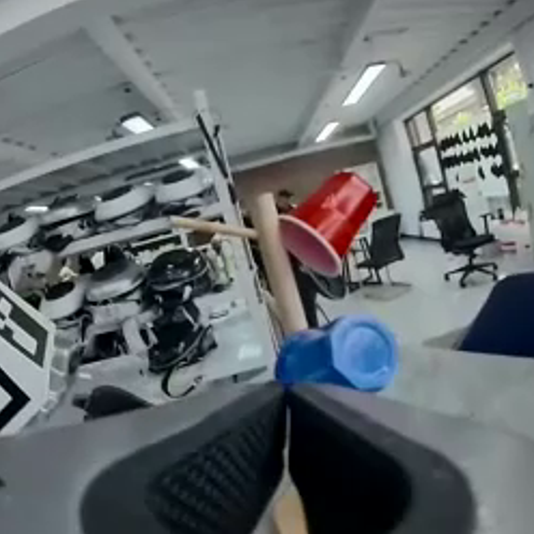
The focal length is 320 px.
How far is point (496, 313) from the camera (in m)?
0.551
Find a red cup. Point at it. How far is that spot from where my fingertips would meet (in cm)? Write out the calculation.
Where the fingertips would meet: at (278, 373), depth ≈ 10.7 cm
Red cup: at (321, 229), depth ≈ 24.8 cm
Forward = object depth - fingertip depth = 24.8 - 10.7 = 14.1 cm
Right of the fingertips ≈ 2.5 cm
Down from the fingertips ≈ -4.7 cm
Straight-line distance = sqrt(forward^2 + right^2 + down^2) = sqrt(14.1^2 + 2.5^2 + (-4.7)^2) = 15.1 cm
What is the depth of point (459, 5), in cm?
273.3
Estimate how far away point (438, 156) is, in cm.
491.4
